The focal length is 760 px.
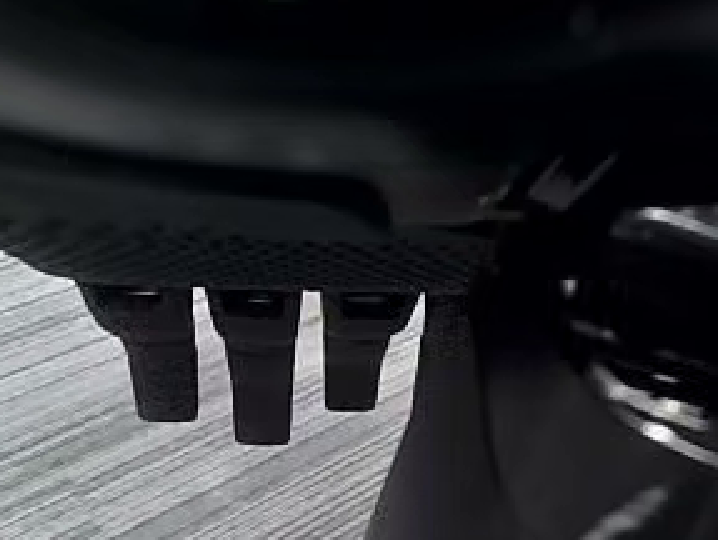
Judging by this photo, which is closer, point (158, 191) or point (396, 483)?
point (158, 191)

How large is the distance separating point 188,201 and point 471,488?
4.1 centimetres

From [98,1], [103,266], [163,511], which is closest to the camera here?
[98,1]

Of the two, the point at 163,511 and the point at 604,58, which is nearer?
the point at 604,58

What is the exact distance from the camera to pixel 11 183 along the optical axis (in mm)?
66

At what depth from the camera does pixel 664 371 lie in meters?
0.074

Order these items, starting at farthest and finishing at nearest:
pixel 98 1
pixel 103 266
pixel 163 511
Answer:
pixel 163 511 > pixel 103 266 > pixel 98 1

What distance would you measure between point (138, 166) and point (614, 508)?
0.053m

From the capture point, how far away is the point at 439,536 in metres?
0.081

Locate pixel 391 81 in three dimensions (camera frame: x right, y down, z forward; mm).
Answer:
(2, -14, 61)

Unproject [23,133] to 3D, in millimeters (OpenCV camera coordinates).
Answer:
(-26, -10, 62)

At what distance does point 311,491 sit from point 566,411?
0.571 meters

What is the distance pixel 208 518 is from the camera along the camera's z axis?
58.6 cm

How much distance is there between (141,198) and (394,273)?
2.6 centimetres

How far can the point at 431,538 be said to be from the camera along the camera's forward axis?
8.1 cm

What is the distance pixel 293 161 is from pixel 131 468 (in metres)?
0.595

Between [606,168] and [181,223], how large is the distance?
3.8cm

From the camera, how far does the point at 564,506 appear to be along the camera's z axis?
7.3cm

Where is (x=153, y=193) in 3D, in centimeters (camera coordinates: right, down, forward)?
(-1.8, -0.6, 6.8)

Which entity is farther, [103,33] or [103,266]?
[103,266]

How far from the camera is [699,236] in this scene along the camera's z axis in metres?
0.071

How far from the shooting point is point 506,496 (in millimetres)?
76

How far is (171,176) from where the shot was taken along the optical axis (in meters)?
0.066
